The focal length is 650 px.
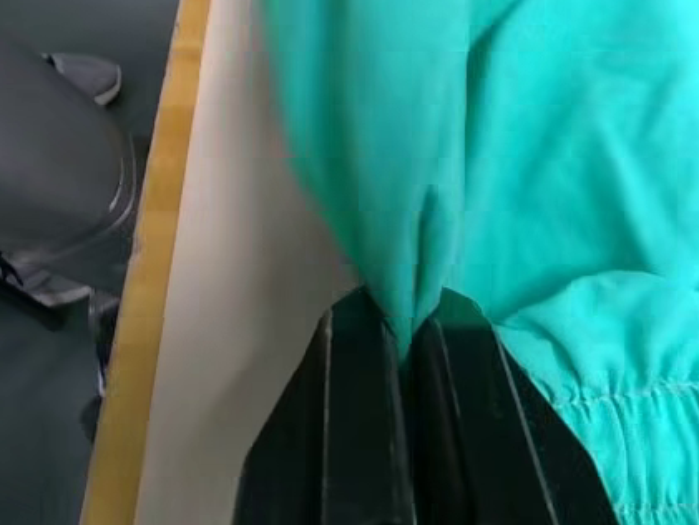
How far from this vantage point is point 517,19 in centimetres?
12.3

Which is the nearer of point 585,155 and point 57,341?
point 585,155

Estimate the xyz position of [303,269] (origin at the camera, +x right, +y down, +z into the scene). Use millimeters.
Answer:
(-8, 1, 110)

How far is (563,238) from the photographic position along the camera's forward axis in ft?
0.379

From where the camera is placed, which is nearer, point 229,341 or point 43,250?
point 229,341

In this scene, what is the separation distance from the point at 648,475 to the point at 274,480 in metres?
0.063

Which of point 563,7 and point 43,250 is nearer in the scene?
point 563,7

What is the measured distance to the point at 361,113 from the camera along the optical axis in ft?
0.315

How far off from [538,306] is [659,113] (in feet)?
0.155

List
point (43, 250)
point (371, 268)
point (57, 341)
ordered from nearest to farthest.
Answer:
point (371, 268) < point (43, 250) < point (57, 341)

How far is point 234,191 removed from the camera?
12.0 centimetres

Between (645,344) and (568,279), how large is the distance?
0.017 metres

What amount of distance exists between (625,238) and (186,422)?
82 mm

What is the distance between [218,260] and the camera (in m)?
0.118

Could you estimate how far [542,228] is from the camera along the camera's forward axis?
11.6cm

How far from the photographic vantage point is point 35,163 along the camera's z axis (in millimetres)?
321

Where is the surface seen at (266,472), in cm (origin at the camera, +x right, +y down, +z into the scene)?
(-0.8, 2.0, 6.4)

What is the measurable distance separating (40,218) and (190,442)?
10.95 inches

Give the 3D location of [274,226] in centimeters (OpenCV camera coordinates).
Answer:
(-1.3, -0.6, 11.5)

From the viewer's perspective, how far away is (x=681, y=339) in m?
0.104

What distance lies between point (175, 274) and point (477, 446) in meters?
0.073

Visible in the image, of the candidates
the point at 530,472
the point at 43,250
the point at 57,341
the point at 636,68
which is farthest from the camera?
the point at 57,341

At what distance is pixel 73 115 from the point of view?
1.127 ft
